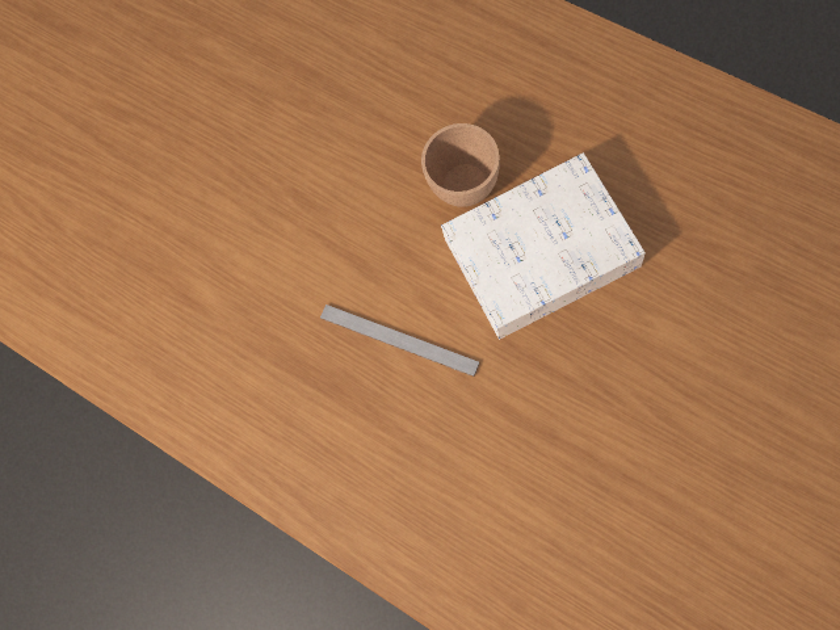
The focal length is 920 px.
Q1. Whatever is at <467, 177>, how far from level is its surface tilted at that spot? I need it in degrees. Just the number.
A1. 0

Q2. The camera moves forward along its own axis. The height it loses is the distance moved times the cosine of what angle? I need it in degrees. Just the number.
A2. 17

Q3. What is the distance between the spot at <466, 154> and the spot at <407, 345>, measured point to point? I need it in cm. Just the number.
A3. 25

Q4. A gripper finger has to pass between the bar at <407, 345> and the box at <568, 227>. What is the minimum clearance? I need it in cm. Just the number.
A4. 4

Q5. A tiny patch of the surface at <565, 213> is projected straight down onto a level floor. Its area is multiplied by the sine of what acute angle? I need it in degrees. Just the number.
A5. 90

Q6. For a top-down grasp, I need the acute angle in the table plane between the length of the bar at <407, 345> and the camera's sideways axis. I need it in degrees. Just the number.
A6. 23

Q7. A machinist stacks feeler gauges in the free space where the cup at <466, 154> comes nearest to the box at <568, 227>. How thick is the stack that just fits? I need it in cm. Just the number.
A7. 1

